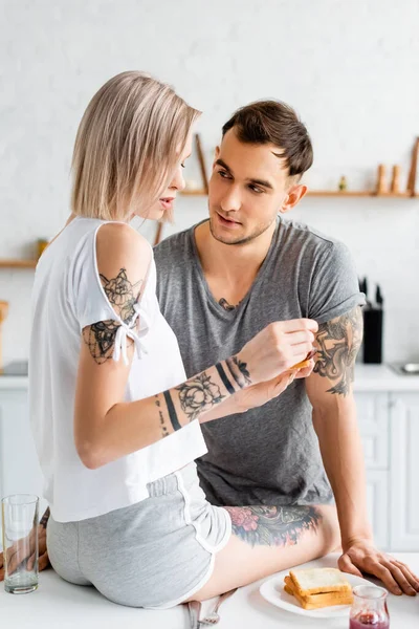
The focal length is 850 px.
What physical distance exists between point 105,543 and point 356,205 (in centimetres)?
277

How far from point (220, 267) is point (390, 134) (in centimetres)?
206

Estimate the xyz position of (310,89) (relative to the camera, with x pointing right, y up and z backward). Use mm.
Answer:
(460, 1023, -3871)

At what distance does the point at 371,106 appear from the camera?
153 inches

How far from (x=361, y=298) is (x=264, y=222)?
298mm

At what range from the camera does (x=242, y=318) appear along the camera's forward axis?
2.07m

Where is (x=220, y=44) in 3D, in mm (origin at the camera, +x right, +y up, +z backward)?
(50, 1230, -3875)

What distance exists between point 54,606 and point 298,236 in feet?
3.47

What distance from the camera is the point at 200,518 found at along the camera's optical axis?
157 centimetres

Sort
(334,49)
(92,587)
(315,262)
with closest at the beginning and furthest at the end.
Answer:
(92,587) → (315,262) → (334,49)

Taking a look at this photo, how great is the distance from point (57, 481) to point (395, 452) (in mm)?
2212

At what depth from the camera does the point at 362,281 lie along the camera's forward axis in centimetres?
381

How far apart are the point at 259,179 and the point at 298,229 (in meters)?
0.19

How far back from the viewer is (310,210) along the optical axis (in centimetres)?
397

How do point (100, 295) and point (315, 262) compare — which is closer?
point (100, 295)

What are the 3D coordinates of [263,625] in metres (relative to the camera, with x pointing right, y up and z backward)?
(0.09, -0.53, -1.45)

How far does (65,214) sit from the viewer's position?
13.2 feet

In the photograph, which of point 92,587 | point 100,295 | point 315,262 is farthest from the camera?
point 315,262

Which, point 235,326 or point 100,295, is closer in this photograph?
point 100,295

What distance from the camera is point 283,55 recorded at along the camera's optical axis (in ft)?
12.7

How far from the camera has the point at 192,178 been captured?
397 centimetres

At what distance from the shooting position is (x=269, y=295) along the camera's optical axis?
6.75ft
